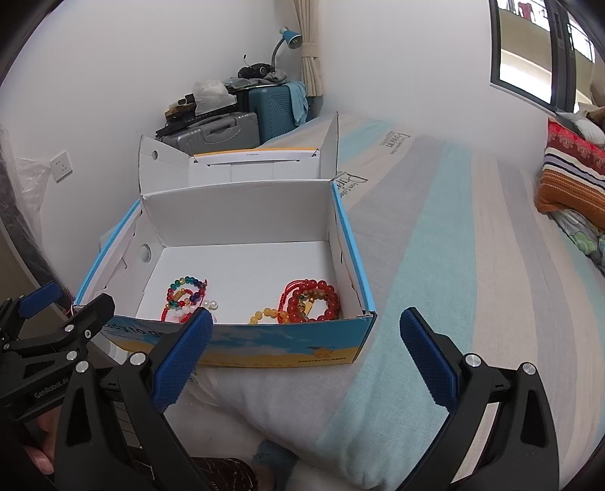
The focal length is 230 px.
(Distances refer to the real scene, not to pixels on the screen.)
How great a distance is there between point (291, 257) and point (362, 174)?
0.426 m

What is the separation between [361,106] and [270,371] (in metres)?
1.355

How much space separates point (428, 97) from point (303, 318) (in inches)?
49.02

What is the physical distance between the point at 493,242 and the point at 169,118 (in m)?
1.213

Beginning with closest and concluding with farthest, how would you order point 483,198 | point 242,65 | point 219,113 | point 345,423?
point 345,423, point 483,198, point 219,113, point 242,65

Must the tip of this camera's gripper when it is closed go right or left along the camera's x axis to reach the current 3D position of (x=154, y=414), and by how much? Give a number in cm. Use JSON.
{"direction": "left", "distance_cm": 4.3}

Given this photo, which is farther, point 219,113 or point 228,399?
point 219,113

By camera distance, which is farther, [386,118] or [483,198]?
[386,118]

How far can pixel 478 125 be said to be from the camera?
84.2cm

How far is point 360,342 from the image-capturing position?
0.691ft

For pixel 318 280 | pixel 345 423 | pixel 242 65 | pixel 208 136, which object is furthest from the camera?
pixel 242 65

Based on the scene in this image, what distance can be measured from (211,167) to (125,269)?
354 millimetres

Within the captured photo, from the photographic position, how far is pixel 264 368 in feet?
0.812

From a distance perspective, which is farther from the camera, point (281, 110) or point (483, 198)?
point (281, 110)

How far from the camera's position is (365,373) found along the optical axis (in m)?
0.240

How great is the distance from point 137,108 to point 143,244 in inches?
31.23

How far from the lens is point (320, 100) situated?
124.1cm

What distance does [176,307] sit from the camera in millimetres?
303

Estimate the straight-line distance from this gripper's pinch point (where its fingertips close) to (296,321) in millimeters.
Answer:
172

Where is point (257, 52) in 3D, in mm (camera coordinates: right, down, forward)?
(-303, -1137, 986)

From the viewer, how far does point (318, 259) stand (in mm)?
381

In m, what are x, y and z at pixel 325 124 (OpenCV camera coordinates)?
(0.081, -0.607, 1.042)

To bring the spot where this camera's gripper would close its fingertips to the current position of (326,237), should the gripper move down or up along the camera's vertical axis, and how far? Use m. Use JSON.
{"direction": "up", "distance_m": 0.053}

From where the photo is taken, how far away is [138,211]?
1.029ft

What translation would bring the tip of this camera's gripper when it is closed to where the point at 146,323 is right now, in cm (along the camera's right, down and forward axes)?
(-15.0, 3.5, 3.9)

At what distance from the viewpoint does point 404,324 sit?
10.1 cm

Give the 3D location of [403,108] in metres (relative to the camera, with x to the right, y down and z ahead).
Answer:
(0.509, -0.747, 1.026)
